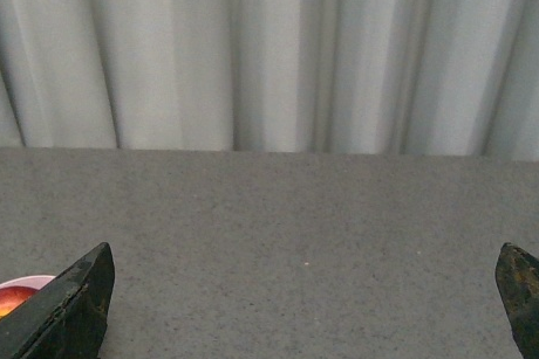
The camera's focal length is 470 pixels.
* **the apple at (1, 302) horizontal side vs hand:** left
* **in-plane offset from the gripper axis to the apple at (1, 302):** left 21.5 cm, then down 22.2 cm
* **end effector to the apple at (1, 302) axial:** 18.4 cm
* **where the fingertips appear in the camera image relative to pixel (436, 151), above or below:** below
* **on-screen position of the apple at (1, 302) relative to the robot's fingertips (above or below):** below
